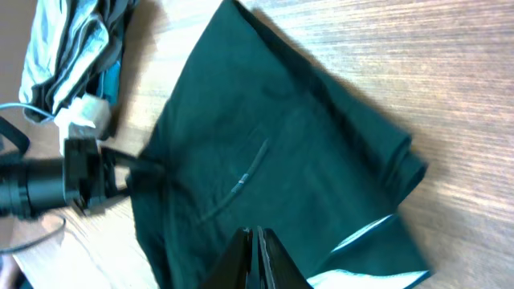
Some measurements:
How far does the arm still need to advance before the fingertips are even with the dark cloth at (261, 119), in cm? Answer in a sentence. Ignoring sideways offset, the dark cloth at (261, 119) is ahead of the fingertips along the gripper's axis by 16.8 centimeters.
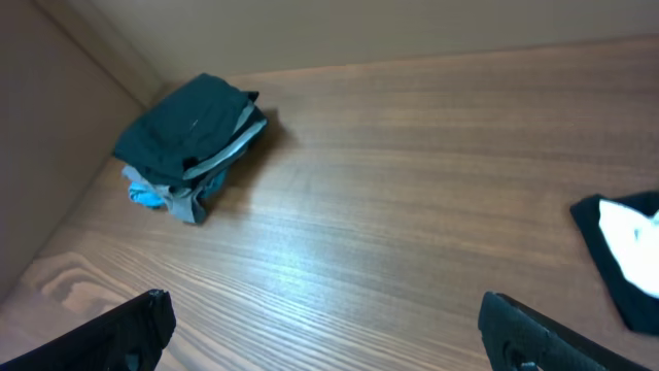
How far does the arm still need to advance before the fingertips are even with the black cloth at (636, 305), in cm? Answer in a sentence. Ignoring sideways offset, the black cloth at (636, 305) is ahead of the fingertips along the gripper's axis by 17.8 centimeters.
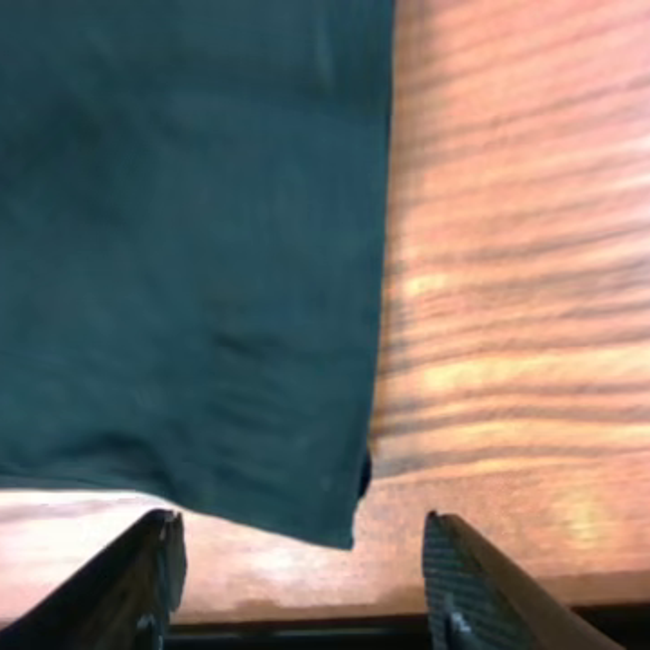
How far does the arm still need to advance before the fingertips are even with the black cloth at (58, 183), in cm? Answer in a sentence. Ignoring sideways offset, the black cloth at (58, 183) is ahead of the fingertips along the gripper's axis by 8.5 centimeters.
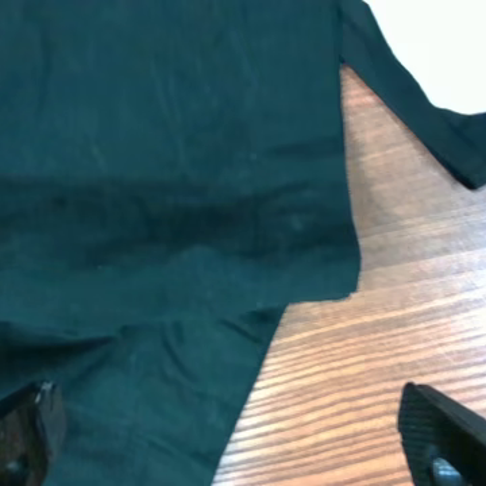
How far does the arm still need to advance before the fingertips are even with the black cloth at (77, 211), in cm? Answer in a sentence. Ignoring sideways offset, the black cloth at (77, 211) is ahead of the fingertips along the gripper's axis by 17.3 centimeters.
